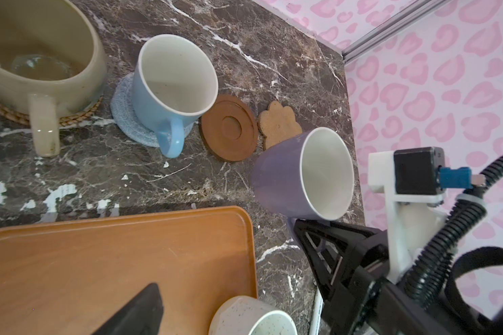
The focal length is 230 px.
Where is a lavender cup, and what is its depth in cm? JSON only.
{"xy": [289, 178], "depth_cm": 21.8}
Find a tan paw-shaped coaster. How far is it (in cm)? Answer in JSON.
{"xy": [280, 123], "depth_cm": 46.8}
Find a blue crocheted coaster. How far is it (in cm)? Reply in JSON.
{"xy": [124, 111], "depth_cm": 29.5}
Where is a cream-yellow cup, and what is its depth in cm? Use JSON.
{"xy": [22, 35], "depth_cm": 22.2}
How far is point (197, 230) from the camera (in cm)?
32.9
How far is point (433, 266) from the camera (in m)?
0.133
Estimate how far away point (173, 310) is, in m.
0.293
